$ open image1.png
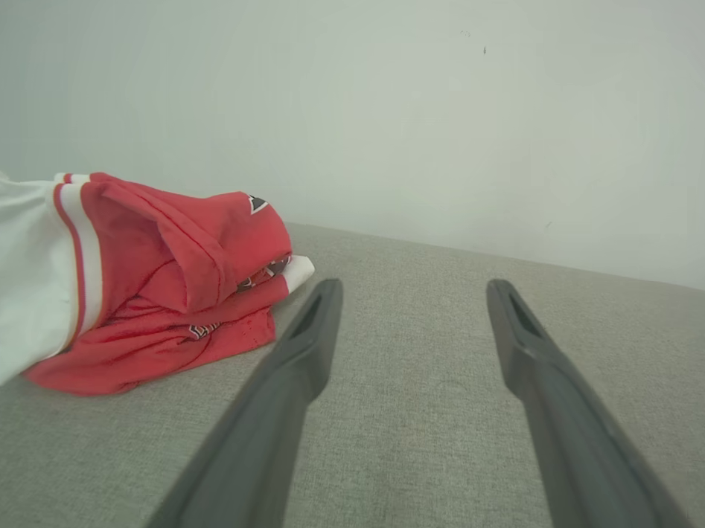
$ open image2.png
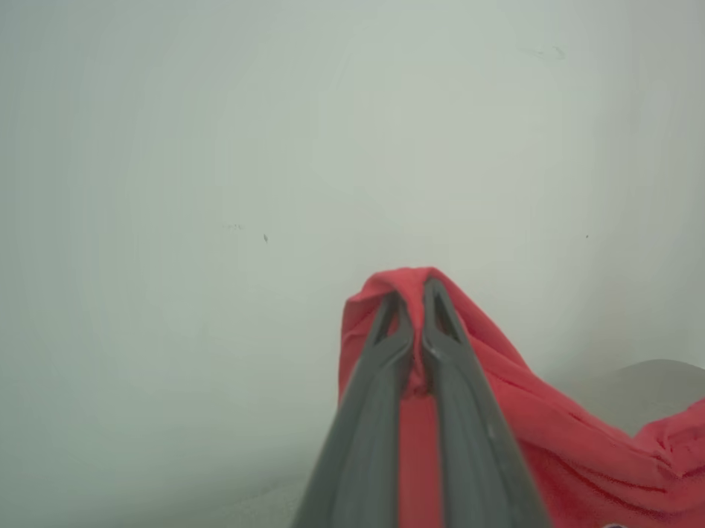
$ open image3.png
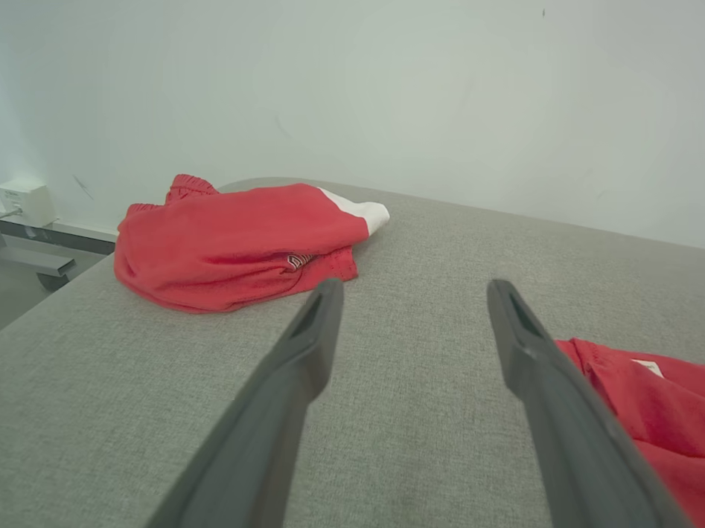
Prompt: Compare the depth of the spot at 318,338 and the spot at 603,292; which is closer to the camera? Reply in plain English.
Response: The spot at 318,338 is closest.

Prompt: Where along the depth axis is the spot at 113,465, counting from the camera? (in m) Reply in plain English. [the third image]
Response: Approximately 0.200 m.

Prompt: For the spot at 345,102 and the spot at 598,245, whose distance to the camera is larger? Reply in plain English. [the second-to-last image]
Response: That would be the spot at 598,245.

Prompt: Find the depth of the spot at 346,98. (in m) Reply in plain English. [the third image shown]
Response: It's about 0.610 m away.

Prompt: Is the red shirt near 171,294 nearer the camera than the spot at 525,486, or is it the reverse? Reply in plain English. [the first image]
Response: Going with the spot at 525,486.

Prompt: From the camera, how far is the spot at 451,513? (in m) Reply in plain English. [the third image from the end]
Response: Its depth is about 0.194 m.

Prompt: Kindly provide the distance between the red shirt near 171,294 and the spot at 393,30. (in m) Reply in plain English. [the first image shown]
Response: It's about 0.475 m.

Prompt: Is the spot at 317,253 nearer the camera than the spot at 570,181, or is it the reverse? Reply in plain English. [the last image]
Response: The closer one is the spot at 317,253.

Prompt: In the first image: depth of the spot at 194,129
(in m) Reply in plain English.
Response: Maybe 0.627 m.

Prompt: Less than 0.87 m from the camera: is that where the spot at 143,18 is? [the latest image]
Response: Yes.

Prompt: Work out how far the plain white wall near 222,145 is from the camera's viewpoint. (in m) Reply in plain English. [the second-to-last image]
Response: About 0.430 m from the camera.

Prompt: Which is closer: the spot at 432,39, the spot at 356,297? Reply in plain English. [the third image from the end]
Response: That's the spot at 356,297.

